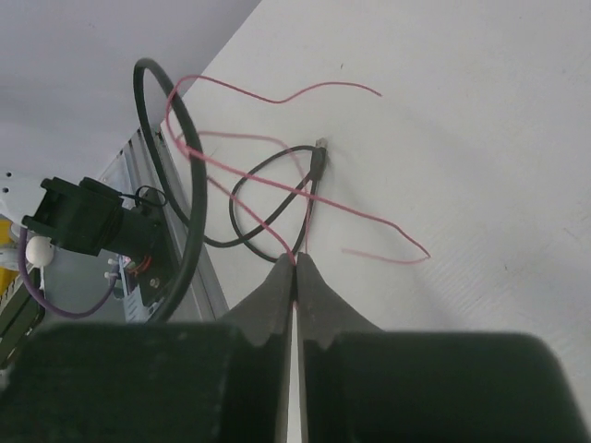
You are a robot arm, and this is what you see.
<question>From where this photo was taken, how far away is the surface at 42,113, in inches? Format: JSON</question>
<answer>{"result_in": 25.1}</answer>
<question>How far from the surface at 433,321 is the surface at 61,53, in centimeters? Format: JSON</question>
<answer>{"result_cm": 69.3}</answer>
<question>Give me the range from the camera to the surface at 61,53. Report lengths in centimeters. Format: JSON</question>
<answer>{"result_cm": 59.4}</answer>
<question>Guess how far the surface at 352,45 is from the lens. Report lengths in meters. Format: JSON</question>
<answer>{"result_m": 0.430}</answer>
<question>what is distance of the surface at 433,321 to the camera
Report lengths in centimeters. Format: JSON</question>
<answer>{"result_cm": 26.1}</answer>
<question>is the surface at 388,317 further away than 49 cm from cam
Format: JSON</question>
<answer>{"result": false}</answer>
